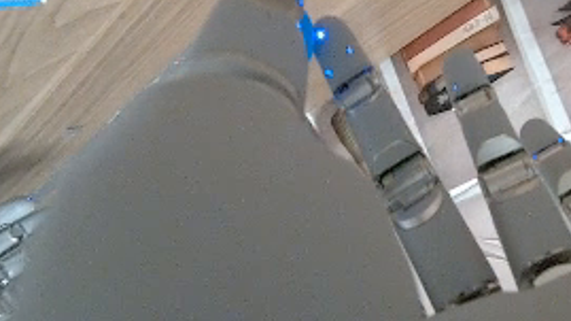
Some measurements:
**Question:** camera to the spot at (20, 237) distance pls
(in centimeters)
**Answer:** roughly 44.7 centimeters

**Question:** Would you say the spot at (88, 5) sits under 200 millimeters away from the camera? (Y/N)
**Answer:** N

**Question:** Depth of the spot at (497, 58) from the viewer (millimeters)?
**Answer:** roughly 498 millimeters

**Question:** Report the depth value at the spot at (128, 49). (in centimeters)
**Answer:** roughly 38.1 centimeters

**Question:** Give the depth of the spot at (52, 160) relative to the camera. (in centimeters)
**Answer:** roughly 51.2 centimeters

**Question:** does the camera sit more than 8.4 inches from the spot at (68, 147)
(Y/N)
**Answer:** Y

